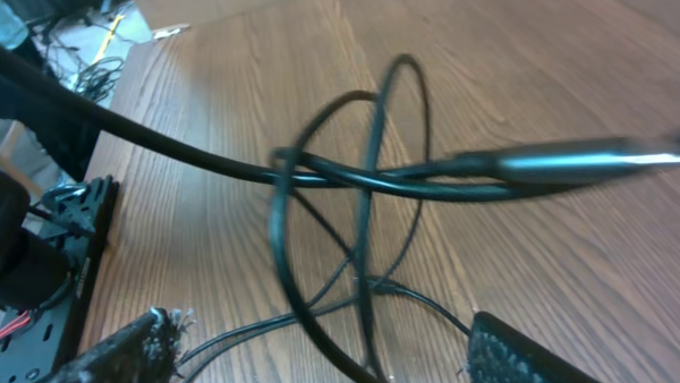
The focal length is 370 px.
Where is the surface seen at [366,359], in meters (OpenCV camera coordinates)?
(0.021, 0.134, 0.291)

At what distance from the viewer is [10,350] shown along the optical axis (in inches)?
12.53

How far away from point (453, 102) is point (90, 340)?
0.481 m

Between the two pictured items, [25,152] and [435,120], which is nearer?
[435,120]

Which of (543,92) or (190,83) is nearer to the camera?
(543,92)

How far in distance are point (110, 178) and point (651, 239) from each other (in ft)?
1.908

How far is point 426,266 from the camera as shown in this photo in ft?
1.107

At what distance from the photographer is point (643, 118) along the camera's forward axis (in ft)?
1.334

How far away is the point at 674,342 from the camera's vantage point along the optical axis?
272mm

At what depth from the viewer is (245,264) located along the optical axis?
1.210 feet

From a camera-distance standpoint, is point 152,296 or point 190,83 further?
point 190,83

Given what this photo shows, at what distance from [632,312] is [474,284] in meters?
0.116

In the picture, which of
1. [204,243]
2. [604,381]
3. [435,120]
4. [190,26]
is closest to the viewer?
[604,381]

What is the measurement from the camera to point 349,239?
0.368 m

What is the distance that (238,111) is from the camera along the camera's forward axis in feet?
1.753

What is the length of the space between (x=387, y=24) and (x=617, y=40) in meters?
0.323

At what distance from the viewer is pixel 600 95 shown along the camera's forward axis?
43.7 centimetres

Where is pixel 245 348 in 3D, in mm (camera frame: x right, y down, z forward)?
(-83, 137, 316)

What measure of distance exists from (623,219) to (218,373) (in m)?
0.384

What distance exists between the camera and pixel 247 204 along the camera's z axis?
16.49 inches

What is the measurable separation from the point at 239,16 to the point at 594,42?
0.613 m

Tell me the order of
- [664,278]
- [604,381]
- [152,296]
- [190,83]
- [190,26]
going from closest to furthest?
[604,381], [664,278], [152,296], [190,83], [190,26]

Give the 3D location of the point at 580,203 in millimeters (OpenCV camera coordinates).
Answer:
(229, 11, 354)
